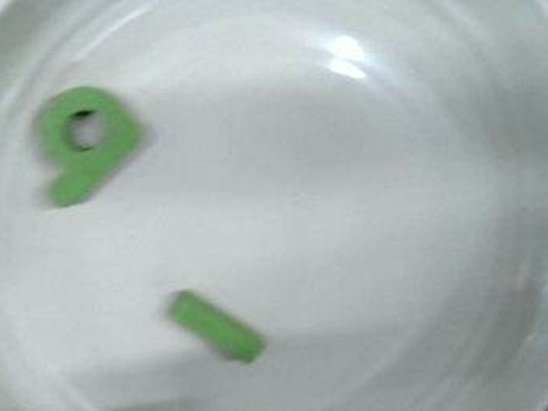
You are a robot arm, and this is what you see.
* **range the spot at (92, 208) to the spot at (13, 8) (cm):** 6.0
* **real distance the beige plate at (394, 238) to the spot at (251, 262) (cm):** 4.6
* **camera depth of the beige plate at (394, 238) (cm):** 19.8
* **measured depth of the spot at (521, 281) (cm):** 19.9
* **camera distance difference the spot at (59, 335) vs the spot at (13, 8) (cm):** 3.9
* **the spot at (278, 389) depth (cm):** 20.3
